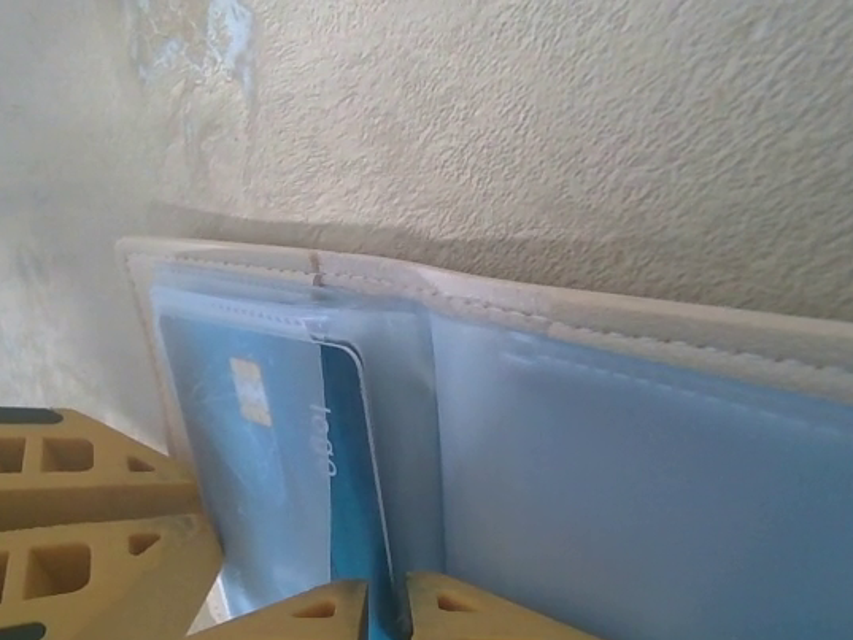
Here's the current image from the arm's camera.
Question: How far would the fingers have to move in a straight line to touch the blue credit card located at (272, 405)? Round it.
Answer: 4 centimetres

